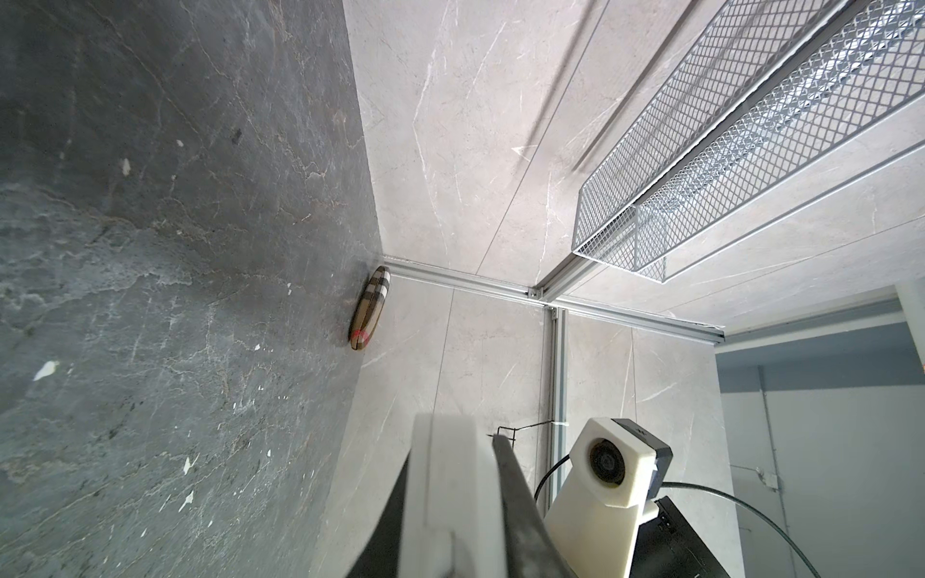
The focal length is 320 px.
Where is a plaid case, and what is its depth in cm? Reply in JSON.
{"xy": [367, 314], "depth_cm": 54.2}
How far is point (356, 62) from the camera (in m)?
0.360
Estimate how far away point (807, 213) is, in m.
0.452
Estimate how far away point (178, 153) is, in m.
0.142
